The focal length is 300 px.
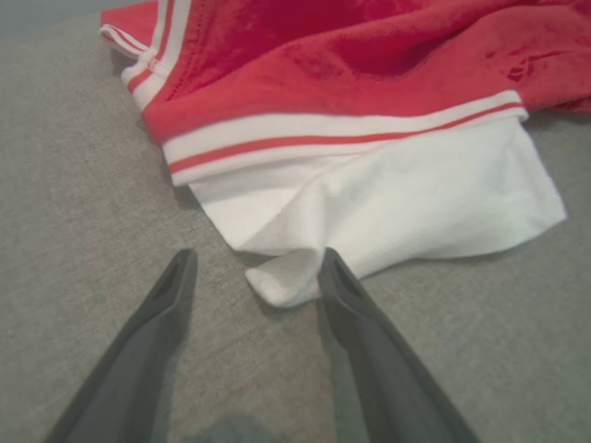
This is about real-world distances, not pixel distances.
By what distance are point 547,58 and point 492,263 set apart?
116 mm

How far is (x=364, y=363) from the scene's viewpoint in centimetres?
7.0

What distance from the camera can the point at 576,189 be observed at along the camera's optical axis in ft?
0.567

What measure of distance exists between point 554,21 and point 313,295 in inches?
7.99

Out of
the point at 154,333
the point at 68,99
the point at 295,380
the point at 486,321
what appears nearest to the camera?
the point at 154,333

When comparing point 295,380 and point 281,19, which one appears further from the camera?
point 281,19

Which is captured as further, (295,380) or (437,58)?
(437,58)

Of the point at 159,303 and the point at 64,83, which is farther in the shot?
the point at 64,83

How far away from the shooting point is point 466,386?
101mm

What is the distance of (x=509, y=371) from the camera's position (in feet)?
0.352

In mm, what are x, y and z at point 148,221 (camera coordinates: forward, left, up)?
(109, 55, 0)

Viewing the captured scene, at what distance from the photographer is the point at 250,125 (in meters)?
0.117

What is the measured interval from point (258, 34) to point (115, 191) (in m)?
0.090

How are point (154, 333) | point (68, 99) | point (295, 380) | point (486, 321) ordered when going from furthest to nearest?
point (68, 99) → point (486, 321) → point (295, 380) → point (154, 333)

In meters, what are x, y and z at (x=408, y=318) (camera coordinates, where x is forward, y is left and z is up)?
(0.109, -0.039, -0.034)

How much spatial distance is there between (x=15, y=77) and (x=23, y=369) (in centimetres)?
16.4

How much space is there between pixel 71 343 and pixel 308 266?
0.247ft

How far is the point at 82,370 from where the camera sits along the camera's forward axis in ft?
0.254

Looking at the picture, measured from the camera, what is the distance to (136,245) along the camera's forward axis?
103mm

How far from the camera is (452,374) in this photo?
0.102 meters

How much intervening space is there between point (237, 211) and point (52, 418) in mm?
83

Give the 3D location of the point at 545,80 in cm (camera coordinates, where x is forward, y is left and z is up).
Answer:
(15.9, -12.2, 6.9)

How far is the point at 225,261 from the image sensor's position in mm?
106
